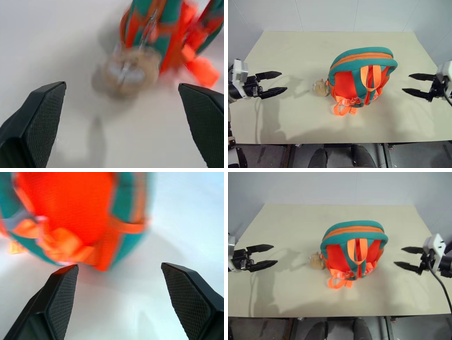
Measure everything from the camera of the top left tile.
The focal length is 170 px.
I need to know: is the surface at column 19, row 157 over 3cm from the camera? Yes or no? yes
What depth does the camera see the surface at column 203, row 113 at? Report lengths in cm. 7.9cm or so.
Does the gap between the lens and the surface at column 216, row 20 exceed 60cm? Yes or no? no
